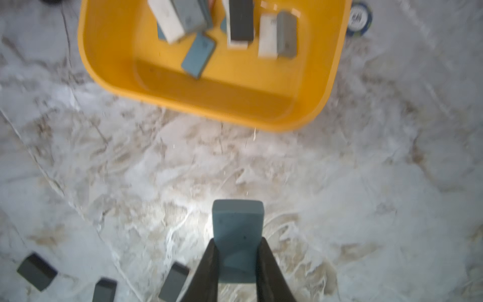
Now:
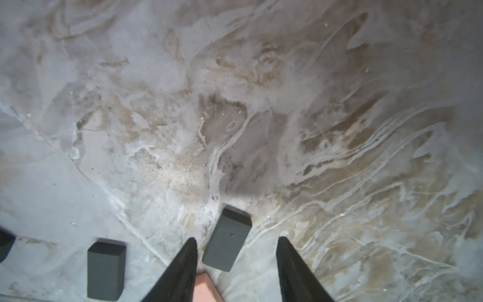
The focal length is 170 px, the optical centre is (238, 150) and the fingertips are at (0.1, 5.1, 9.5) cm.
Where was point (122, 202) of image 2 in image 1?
[119, 256]
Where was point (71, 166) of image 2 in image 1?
[95, 234]
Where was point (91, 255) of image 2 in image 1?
[97, 287]
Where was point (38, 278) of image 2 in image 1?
[63, 301]
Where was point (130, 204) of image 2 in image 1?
[122, 257]
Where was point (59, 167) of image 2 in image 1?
[89, 234]
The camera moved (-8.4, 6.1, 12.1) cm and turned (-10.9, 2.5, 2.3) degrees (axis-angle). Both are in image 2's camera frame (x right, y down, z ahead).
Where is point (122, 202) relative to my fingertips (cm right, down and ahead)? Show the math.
Same point in image 1: (119, 256)
Lens distortion: small, but non-square pixels can throw off triangulation
Estimated depth ≈ 13.1 cm
Right of the camera ≈ -8.9 cm
Down from the camera ≈ 3.7 cm
From the fingertips = (right, down, depth) - fingertips = (-8.9, 3.7, 13.1) - (0.1, 5.1, 9.5) = (-9.0, -1.4, 3.6) cm
Would closing now pinch that exact spot? no
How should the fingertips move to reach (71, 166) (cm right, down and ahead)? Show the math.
Same point in image 1: (95, 234)
Lens distortion: small, but non-square pixels can throw off triangulation
Estimated depth ≈ 12.4 cm
Right of the camera = (x - centre x) × depth / focal length = (71 - 238) × 12.4 / 170 = -12.2 cm
Down from the camera = (y - centre y) × depth / focal length = (166 - 150) × 12.4 / 170 = 1.2 cm
From the fingertips = (right, down, depth) - fingertips = (-12.2, 1.2, 12.4) - (0.1, 5.1, 9.5) = (-12.3, -3.9, 2.9) cm
Would closing now pinch that exact spot? no
